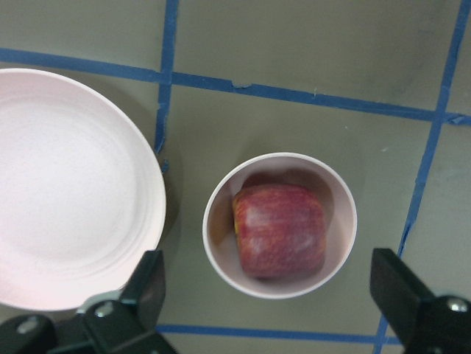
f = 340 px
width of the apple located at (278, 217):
2.6in
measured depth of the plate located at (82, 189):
11.3in
